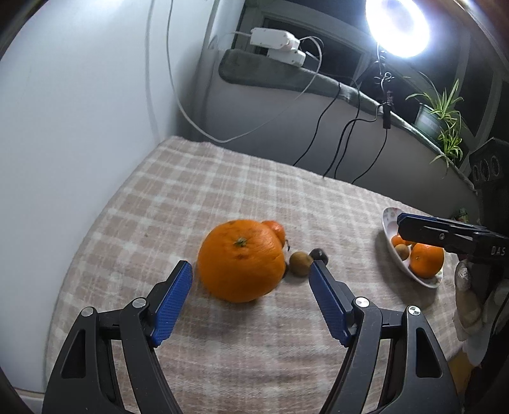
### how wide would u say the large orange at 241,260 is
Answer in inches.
~2.8 in

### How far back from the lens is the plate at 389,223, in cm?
~29.4 cm

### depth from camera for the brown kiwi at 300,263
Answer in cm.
~19.6 cm

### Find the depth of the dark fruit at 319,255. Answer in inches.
~8.2 in

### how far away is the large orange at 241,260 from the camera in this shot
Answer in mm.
~140 mm

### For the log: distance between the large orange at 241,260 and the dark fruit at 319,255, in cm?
~11.0 cm

